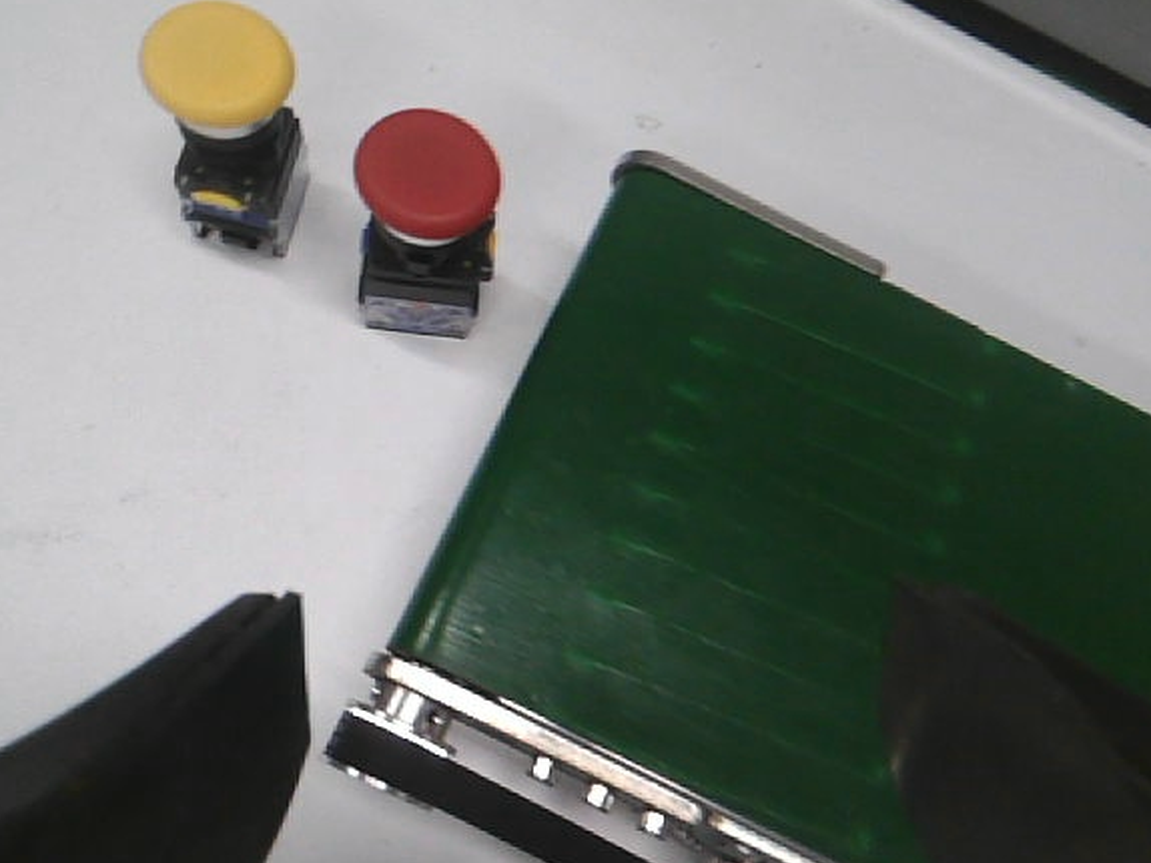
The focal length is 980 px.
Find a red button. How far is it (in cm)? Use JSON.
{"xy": [426, 169], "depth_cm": 26.1}
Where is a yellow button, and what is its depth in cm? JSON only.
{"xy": [217, 63], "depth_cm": 25.9}
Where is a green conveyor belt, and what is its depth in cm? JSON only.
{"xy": [750, 434], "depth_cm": 25.9}
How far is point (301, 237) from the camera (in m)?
0.329
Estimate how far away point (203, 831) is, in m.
0.088
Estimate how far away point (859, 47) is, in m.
0.401
